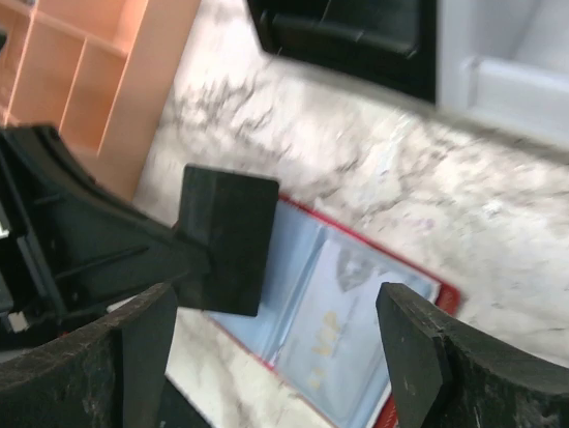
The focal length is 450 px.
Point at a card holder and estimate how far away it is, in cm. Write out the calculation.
Position in the image: (311, 335)
Endpoints: (293, 385), (374, 244)
Apparent size = √((374 − 293)² + (385 − 244)²) = 163 px
Actual size ≈ 9.7 cm
Depth = focal length × actual size / apparent size = 450 × 9.7 / 163 = 26.8 cm
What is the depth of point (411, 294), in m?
0.132
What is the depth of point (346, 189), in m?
0.263
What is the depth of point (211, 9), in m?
0.344
